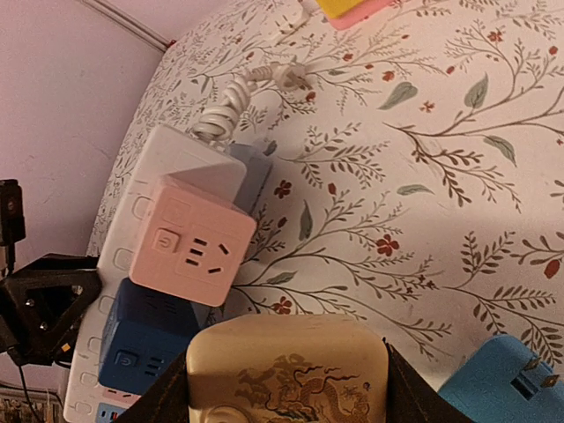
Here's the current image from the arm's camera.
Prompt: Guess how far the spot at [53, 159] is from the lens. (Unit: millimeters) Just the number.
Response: 568

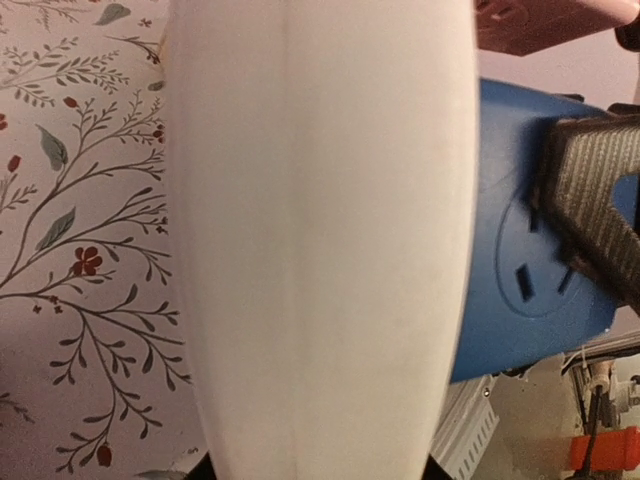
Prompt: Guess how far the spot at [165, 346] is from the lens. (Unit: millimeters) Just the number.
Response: 148

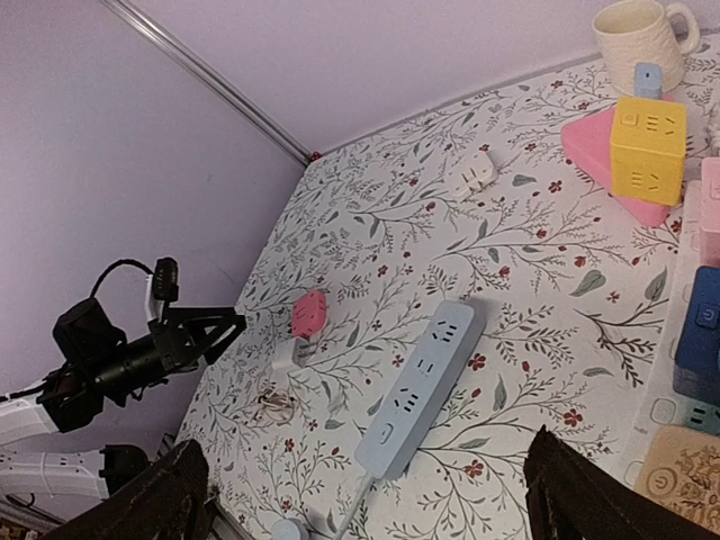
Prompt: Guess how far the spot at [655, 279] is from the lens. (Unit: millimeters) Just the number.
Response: 244

